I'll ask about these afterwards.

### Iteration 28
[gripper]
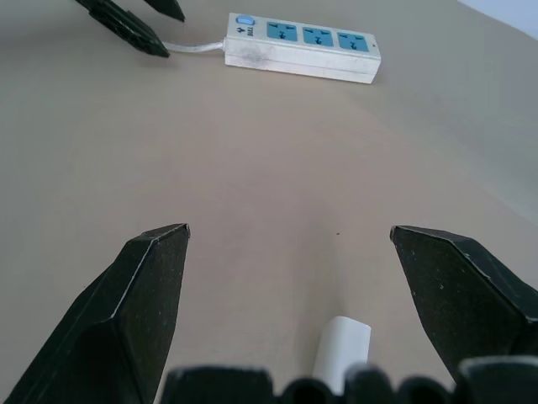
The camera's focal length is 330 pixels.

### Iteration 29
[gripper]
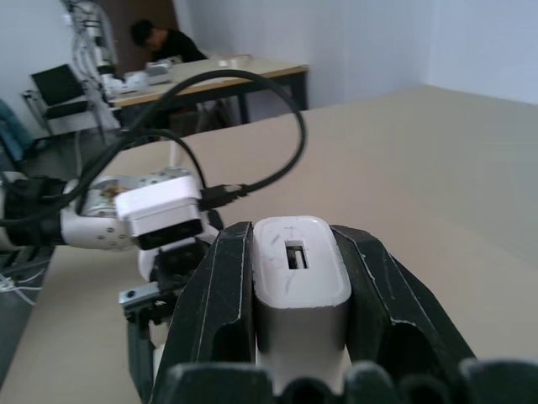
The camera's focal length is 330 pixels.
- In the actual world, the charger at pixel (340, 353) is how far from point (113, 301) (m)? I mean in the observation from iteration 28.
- I'd say 0.170m.

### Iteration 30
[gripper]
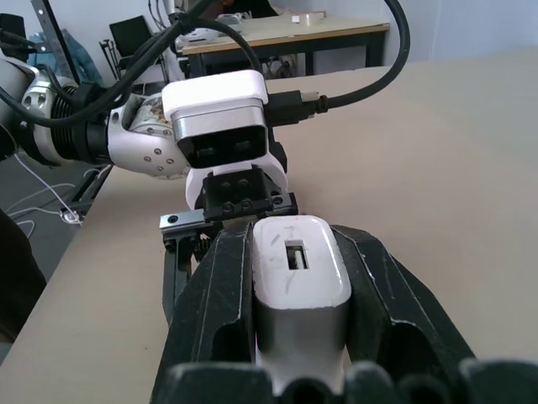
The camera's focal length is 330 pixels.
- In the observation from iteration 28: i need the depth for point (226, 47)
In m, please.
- Point (226, 47) sits about 0.363m away.
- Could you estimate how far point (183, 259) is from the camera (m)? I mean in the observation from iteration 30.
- Maybe 0.178m.
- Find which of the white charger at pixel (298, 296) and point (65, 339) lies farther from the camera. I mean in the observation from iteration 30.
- Point (65, 339) is farther.
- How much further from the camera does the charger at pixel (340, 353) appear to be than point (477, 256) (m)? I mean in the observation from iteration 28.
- Roughly 0.127m farther from the camera.
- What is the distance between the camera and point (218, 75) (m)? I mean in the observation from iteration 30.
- About 0.150m from the camera.
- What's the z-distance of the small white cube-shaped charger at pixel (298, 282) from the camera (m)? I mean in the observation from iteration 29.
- The small white cube-shaped charger at pixel (298, 282) sits about 0.075m away.
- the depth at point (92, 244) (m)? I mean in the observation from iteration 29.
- Approximately 0.285m.
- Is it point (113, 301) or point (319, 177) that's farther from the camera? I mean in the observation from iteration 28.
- Farther: point (319, 177)
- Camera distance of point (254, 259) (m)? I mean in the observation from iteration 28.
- Point (254, 259) sits about 0.246m away.
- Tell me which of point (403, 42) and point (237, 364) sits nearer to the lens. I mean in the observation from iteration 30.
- point (237, 364)
